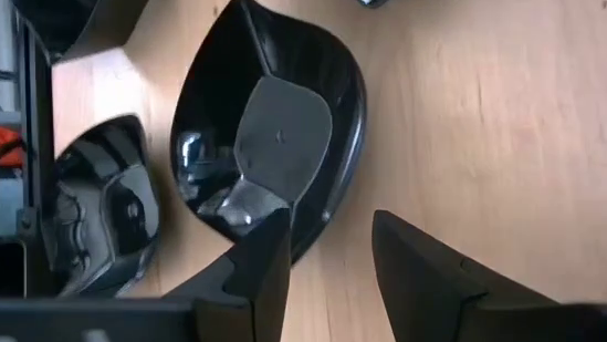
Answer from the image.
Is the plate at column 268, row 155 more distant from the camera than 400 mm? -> No
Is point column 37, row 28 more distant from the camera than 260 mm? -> No
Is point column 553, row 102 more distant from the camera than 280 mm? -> No
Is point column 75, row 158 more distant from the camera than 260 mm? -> No
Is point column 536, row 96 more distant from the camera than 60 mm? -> Yes
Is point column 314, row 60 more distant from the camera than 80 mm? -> Yes
